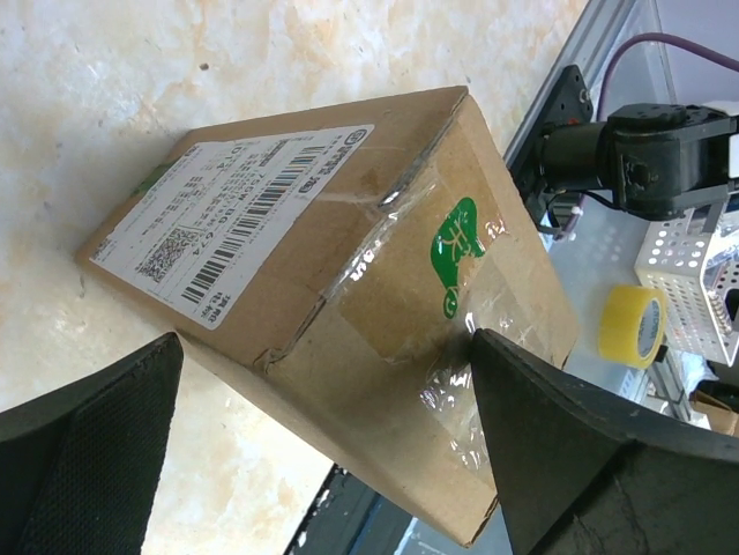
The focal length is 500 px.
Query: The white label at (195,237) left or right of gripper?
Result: Left
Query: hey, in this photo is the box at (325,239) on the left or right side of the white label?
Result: Right
